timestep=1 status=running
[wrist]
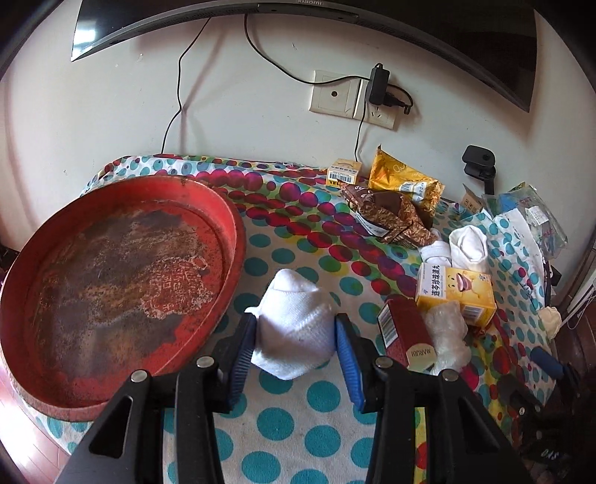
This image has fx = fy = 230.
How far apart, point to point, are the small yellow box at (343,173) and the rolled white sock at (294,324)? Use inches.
12.3 inches

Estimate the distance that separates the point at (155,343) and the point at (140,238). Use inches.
5.7 inches

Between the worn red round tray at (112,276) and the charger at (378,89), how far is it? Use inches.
17.9 inches

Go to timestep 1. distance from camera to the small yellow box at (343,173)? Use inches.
13.9 inches

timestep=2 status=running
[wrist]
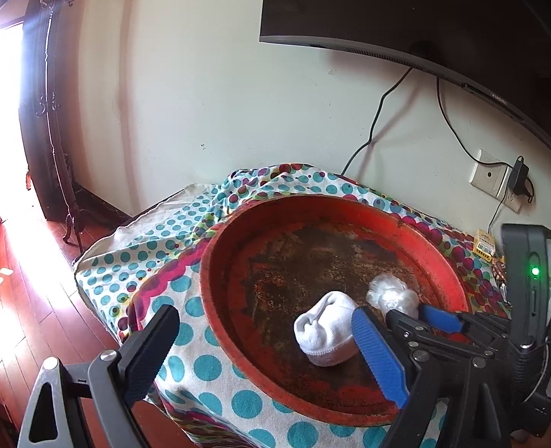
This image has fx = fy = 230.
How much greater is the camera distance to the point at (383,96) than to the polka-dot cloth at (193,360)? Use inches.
8.6 inches

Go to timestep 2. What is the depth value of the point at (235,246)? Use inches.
11.3 inches

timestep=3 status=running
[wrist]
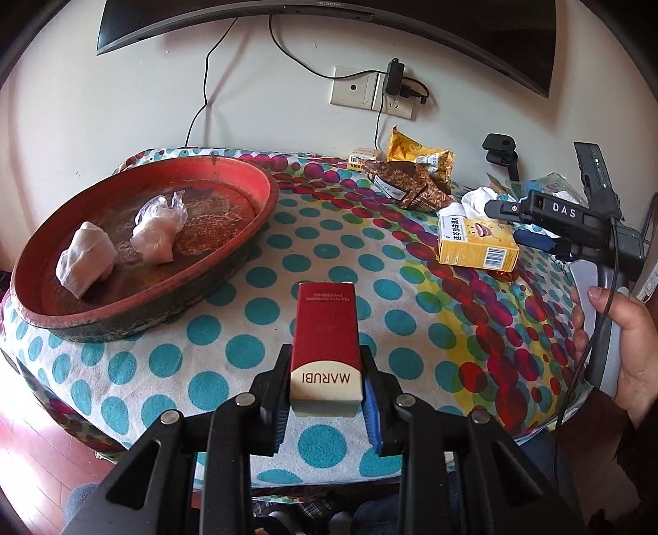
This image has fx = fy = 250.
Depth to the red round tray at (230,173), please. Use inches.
12.1 inches

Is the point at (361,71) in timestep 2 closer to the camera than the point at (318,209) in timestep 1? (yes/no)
no

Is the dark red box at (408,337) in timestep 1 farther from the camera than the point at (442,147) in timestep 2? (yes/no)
no

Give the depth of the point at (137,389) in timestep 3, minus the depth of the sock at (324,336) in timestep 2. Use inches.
-2.1 inches

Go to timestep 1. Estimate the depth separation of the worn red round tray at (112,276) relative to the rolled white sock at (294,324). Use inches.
3.2 inches

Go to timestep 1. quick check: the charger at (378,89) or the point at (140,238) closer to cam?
the point at (140,238)

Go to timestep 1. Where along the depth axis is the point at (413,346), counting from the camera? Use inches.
5.7 inches

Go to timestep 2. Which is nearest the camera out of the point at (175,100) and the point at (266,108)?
the point at (266,108)

